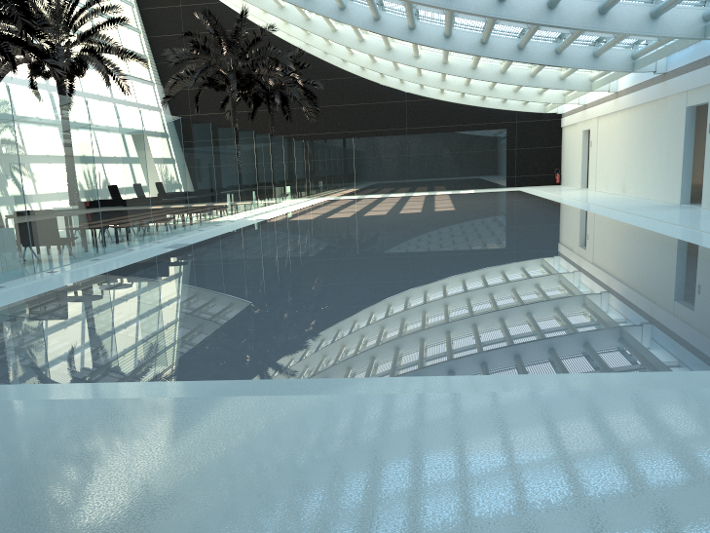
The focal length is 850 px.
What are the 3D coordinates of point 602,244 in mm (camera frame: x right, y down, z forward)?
(3782, -314, 13427)

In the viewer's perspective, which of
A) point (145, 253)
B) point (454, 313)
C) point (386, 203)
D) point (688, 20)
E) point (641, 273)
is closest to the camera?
point (454, 313)

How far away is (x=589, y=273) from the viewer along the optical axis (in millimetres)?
10101

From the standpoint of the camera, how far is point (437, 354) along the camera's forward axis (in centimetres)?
610

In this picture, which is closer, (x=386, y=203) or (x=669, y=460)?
(x=669, y=460)

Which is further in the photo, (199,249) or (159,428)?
(199,249)

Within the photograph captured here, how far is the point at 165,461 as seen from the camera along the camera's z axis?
12.5 ft

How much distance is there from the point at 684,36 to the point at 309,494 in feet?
53.2

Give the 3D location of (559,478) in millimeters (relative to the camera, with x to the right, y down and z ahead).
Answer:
(838, 862, 3416)

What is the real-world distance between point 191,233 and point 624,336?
595 inches

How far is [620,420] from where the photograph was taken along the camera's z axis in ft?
13.7

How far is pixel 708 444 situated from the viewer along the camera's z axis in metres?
3.77

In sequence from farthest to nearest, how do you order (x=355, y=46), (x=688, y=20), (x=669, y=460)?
(x=355, y=46) → (x=688, y=20) → (x=669, y=460)

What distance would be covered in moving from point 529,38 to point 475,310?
1508 centimetres

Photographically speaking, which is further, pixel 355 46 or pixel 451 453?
pixel 355 46

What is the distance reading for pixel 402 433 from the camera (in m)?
4.11

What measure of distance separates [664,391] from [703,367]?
0.83 metres

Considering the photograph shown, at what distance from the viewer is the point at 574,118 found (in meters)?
38.1

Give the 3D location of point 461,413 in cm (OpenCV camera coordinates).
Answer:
(56, 77, 441)

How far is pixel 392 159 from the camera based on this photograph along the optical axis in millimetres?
41422

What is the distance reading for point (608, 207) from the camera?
22.3 metres

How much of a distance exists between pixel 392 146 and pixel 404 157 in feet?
2.42

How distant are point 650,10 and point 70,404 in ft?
50.5
